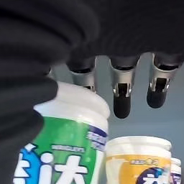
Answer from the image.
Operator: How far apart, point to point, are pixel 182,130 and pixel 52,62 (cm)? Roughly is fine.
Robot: 30 cm.
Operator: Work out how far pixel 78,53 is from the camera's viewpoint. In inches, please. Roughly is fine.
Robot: 3 in.
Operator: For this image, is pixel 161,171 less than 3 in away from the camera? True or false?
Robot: False.
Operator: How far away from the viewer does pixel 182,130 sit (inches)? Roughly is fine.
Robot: 12 in.
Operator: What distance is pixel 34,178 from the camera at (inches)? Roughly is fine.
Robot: 4 in.
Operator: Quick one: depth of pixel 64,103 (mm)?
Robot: 102 mm.
